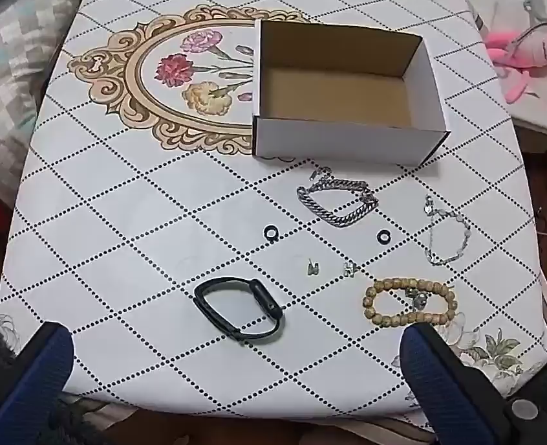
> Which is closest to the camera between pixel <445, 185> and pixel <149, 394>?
pixel <149, 394>
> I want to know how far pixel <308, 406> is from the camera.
316 mm
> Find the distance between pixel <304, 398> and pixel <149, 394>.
133 mm
